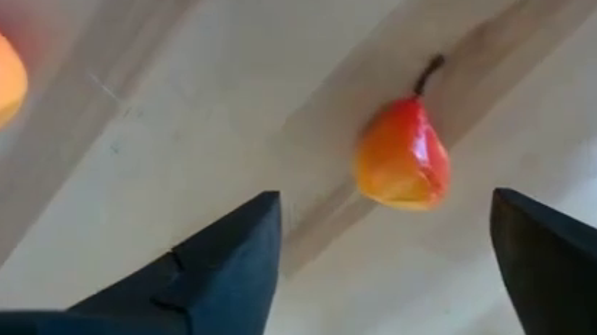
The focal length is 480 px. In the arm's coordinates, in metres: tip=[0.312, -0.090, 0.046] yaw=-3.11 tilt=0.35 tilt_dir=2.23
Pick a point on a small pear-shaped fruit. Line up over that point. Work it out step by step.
Small pear-shaped fruit: pixel (402, 155)
Where the gripper would land: (347, 88)
Error right in the image ~ 0.014 m
Error up in the image ~ -0.014 m
Image right, in the arm's axes = (cos(yaw), sin(yaw)) = (cos(-3.11), sin(-3.11)) = (-1.000, -0.032)
Image up, in the arm's axes = (-sin(yaw), cos(yaw)) = (0.032, -1.000)
Move = error right * image right + error up * image up = 0.014 * (-1.000, -0.032) + (-0.014) * (0.032, -1.000) = (-0.014, 0.014) m
Target = tip + move = (0.312, -0.090) + (-0.014, 0.014) = (0.298, -0.076) m
Length of the move = sqrt((-0.014)**2 + 0.014**2) = 0.01980 m
Lined up already (within 0.02 m)? 0.01980 < 0.02, so yes
